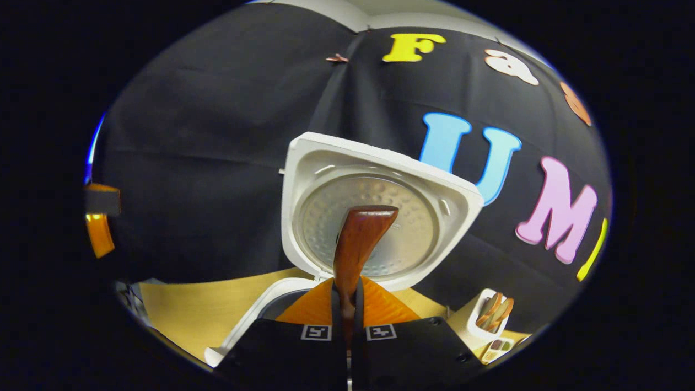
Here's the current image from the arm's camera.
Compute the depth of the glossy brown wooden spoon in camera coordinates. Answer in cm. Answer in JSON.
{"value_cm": 10.0}
